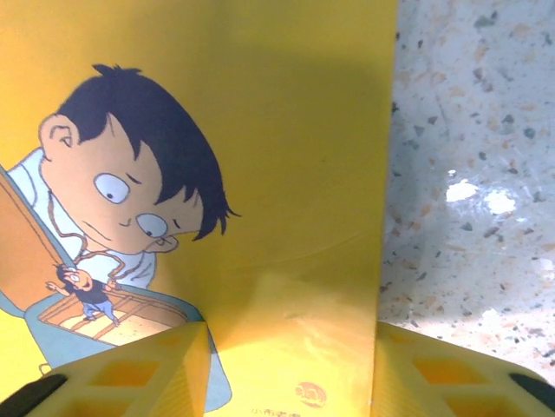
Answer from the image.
Check if point (276,367) is closer to camera than point (55,71).
a. No b. Yes
a
what is distance of point (402,75) to the camera
a. 4.0 centimetres b. 1.3 centimetres c. 2.3 centimetres d. 6.8 centimetres
d
how much farther is point (105,268) compared to point (48,18)
a. 6.5 centimetres b. 3.7 centimetres c. 2.1 centimetres d. 11.2 centimetres
c
At what distance from the camera does point (362,192) appear?
a. 3.9 centimetres b. 7.2 centimetres
b
